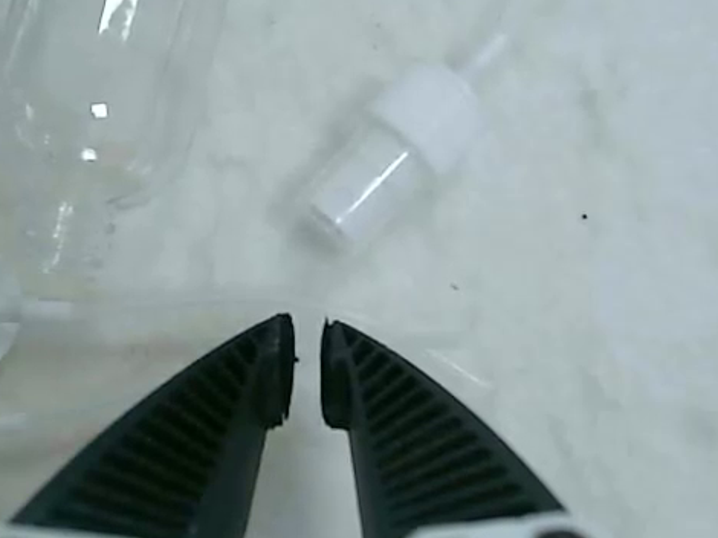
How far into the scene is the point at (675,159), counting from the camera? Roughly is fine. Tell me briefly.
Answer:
The point at (675,159) has a depth from the camera of 16 centimetres.
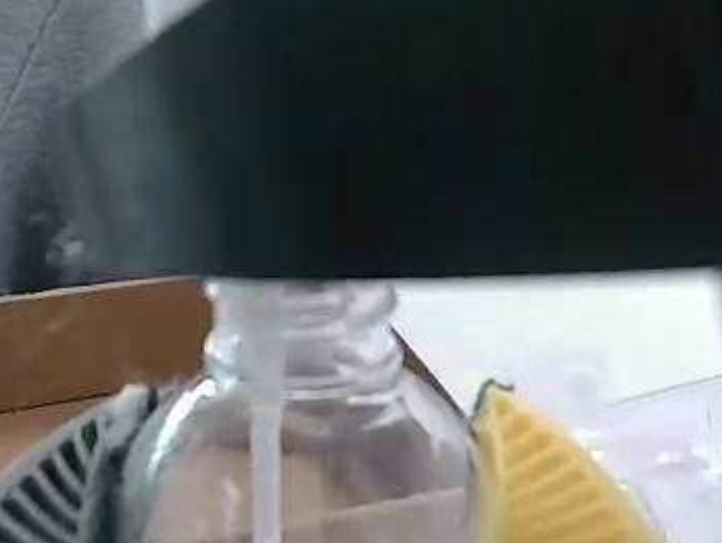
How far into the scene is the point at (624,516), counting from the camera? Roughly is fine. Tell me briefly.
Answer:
The point at (624,516) has a depth from the camera of 10 centimetres.
